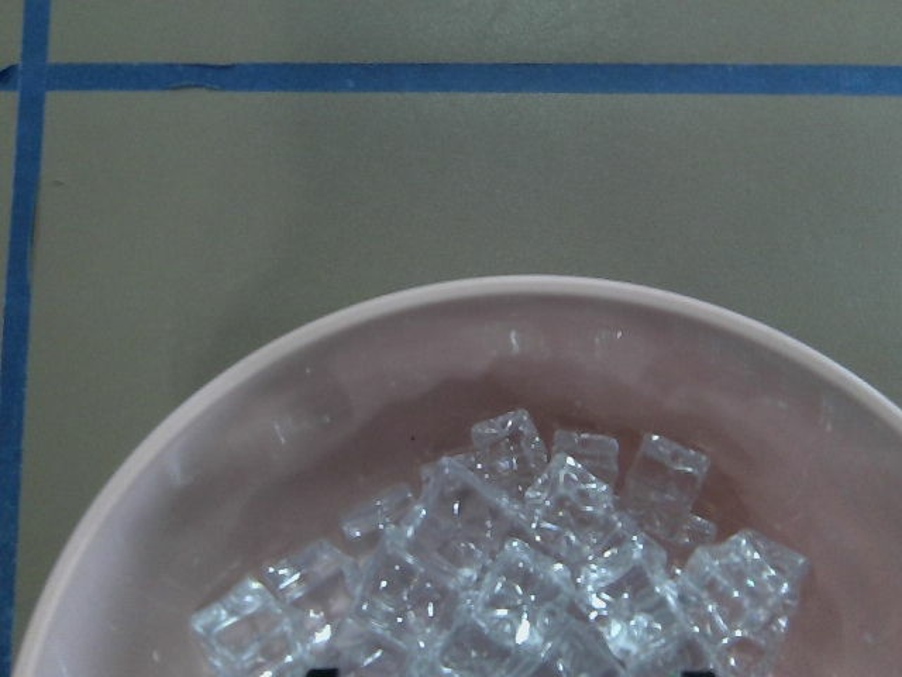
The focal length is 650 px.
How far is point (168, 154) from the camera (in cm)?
22.5
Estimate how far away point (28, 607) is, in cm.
22.2
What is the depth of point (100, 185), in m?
0.226
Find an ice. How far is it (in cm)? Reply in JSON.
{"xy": [594, 450], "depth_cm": 18.9}
